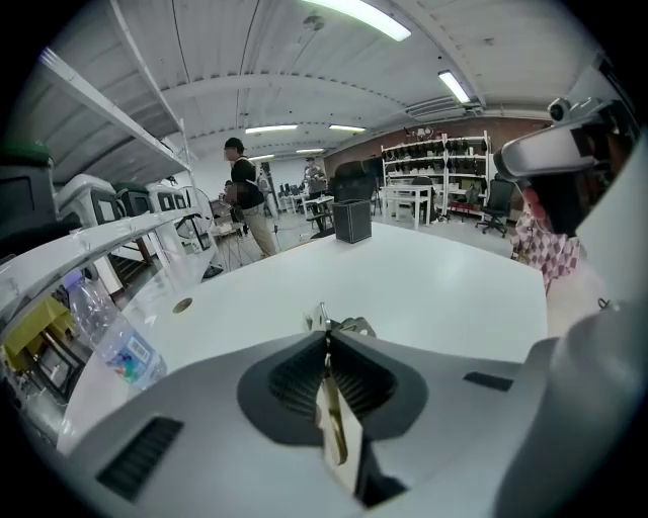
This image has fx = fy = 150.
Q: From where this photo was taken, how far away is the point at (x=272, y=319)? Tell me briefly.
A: Depth: 0.24 m.
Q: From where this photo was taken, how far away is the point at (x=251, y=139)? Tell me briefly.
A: Depth: 3.50 m.
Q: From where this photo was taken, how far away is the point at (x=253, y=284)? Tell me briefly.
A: Depth: 0.35 m.
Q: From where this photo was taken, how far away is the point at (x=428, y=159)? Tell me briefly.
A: Depth: 2.88 m.
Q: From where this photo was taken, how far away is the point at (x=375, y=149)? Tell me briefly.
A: Depth: 4.17 m.
